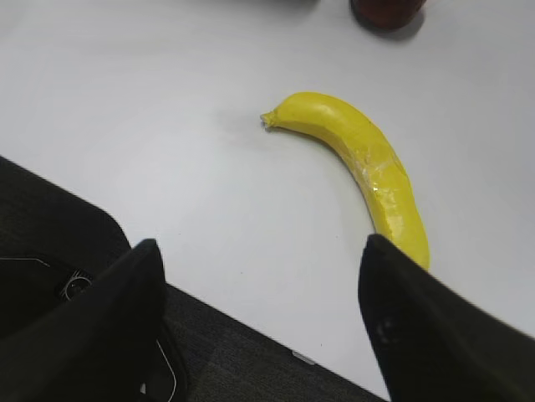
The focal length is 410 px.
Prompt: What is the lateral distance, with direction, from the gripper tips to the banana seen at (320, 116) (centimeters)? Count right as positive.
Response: +5

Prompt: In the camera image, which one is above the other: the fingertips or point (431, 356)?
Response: the fingertips

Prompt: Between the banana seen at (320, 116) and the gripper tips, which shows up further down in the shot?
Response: the gripper tips

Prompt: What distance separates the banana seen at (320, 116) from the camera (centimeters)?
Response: 31

